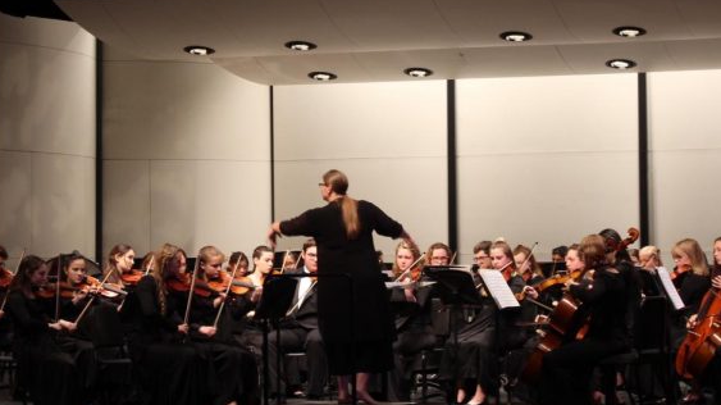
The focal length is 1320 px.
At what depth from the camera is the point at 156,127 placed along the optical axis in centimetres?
1334

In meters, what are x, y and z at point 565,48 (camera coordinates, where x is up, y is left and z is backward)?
(1.35, -1.79, -11.54)

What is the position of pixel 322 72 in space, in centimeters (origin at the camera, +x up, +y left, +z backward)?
(123, 36, -1253)

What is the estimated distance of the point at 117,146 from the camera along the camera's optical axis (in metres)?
13.4

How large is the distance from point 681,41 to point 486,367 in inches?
152

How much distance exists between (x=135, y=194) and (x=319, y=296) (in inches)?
245

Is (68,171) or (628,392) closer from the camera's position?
(628,392)

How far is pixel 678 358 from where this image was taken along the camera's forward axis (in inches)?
321

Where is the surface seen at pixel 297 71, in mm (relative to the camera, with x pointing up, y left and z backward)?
(1227, 586, -12390)

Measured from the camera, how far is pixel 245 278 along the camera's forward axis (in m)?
9.55

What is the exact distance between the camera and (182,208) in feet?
43.8

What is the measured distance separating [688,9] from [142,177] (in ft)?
19.4

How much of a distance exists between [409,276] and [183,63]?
16.2ft

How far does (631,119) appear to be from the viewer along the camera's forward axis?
13.0 m

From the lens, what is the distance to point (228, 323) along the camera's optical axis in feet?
28.6

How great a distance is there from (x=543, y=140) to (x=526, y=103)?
1.35 feet

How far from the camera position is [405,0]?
9.95 meters

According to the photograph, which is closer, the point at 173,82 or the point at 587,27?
the point at 587,27

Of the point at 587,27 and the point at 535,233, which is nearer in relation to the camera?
the point at 587,27

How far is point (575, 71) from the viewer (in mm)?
12395

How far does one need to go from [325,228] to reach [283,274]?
1.40 ft
